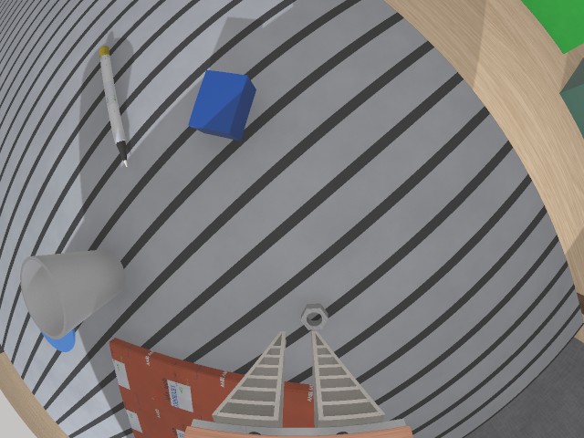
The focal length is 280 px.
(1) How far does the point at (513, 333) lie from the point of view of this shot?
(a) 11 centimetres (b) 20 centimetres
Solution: b
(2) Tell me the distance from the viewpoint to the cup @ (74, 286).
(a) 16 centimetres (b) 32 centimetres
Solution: a
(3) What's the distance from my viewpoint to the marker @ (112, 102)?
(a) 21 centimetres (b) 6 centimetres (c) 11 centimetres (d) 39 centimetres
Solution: a
